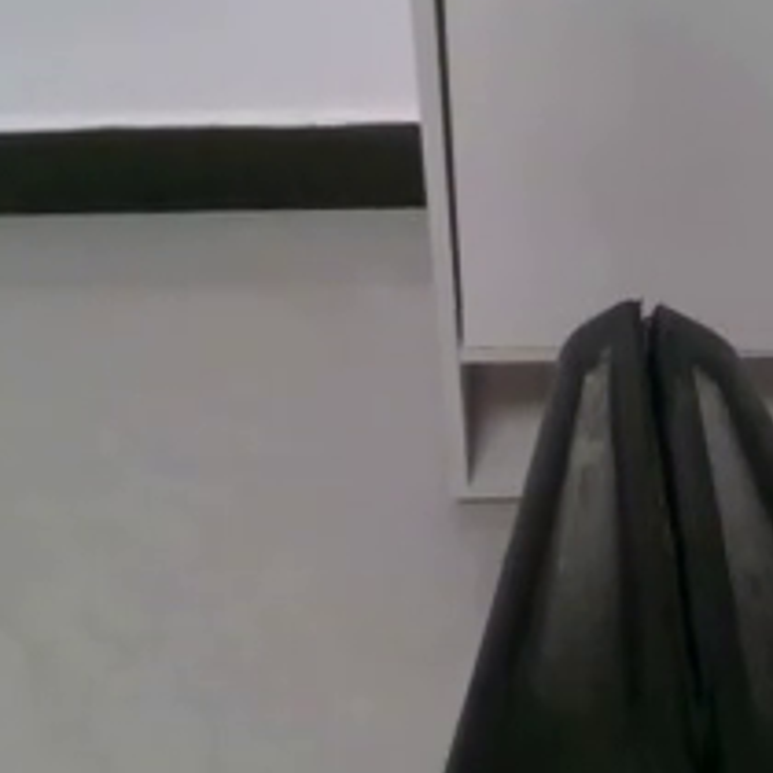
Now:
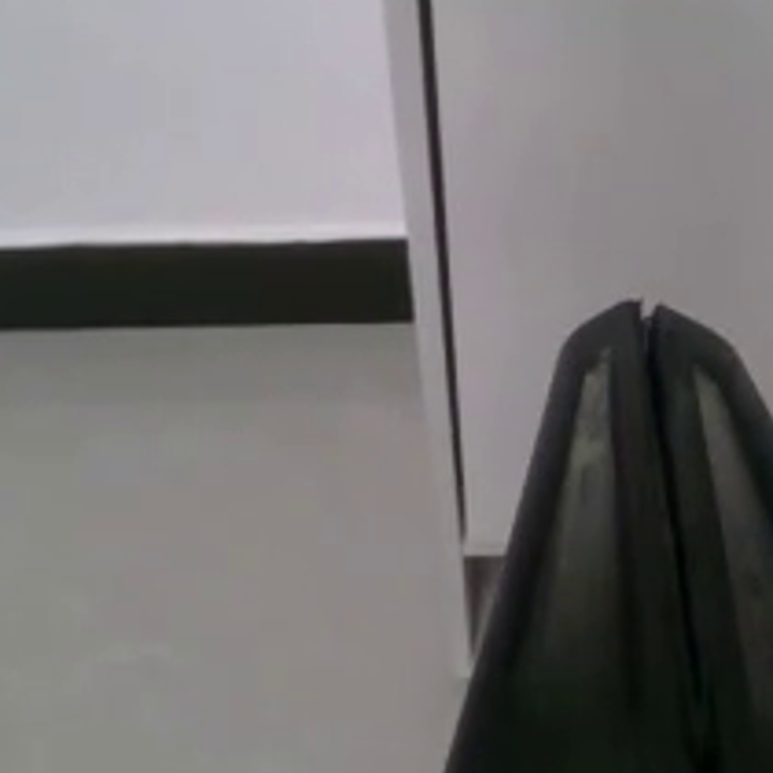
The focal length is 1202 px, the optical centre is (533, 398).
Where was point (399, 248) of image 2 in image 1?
[410, 140]
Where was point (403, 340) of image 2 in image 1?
[415, 222]
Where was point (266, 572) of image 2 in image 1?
[286, 413]
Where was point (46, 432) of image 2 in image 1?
[83, 298]
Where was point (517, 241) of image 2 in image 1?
[511, 31]
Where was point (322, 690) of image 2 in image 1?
[338, 510]
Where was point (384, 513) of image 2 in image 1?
[392, 364]
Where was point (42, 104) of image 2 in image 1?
out of view
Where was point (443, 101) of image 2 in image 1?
out of view
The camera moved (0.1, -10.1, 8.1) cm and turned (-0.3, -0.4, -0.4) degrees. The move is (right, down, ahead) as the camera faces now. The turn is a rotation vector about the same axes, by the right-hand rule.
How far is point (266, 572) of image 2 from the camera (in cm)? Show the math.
Match in image 1: (286, 413)
Lens distortion: small
Without the rotation = (286, 413) rotated by (0.3, 0.4, 0.4) degrees = (295, 405)
Disparity in y = 405 - 572 = -167 px
Pixels from centre = 405 - 398 = 7 px
Depth = (focal length * move down - pixels from centre * move ahead) / disparity = (1202 * (-10.1) - 7 * 8.1) / (-167) = (-12140.2 - 56.7) / (-167) = -12196.9 / (-167) = 73.0 cm
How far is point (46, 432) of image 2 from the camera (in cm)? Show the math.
Match in image 1: (83, 298)
Lens distortion: small
Without the rotation = (83, 298) rotated by (0.3, 0.4, 0.4) degrees = (93, 289)
Disparity in y = 289 - 432 = -143 px
Pixels from centre = 289 - 398 = -109 px
Depth = (focal length * move down - pixels from centre * move ahead) / disparity = (1202 * (-10.1) - (-109) * 8.1) / (-143) = (-12140.2 - (-882.9)) / (-143) = -11257.3 / (-143) = 78.7 cm
